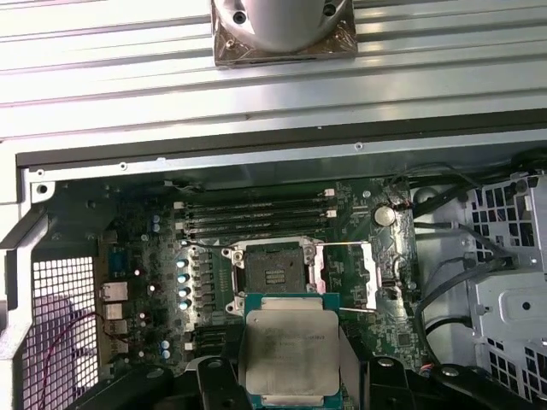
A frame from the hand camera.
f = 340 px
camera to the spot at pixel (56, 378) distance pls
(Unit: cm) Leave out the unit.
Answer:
24.5
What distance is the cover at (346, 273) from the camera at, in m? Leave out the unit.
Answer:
0.336
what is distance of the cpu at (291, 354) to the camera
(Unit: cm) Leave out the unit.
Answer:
15.6
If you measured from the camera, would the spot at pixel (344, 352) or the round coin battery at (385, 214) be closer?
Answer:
spot at pixel (344, 352)
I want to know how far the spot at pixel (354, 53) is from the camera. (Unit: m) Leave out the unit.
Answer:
0.368
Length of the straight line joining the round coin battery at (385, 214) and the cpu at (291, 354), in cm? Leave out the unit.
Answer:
21.5
